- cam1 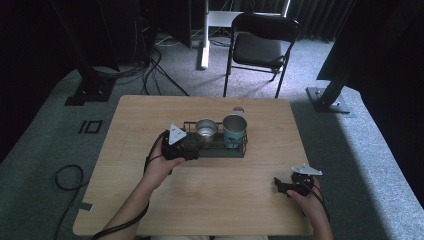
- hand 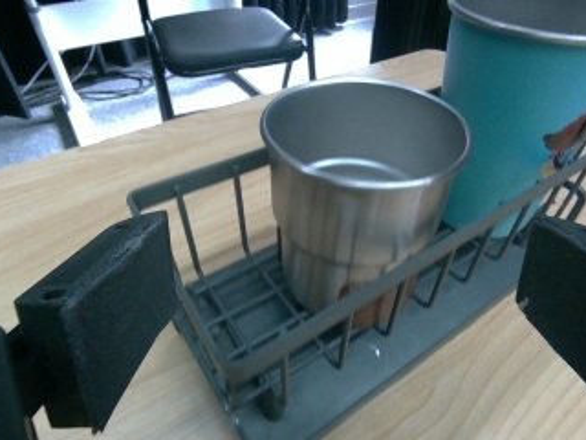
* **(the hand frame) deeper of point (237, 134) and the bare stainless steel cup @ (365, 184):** Point (237, 134).
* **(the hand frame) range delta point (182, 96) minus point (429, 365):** 150.5 cm.
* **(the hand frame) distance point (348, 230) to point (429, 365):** 12.2 cm.
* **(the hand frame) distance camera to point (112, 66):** 192.5 cm.
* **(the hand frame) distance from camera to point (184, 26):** 111.3 cm.
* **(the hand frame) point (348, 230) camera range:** 13.6 cm.
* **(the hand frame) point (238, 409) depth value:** 17.7 cm.
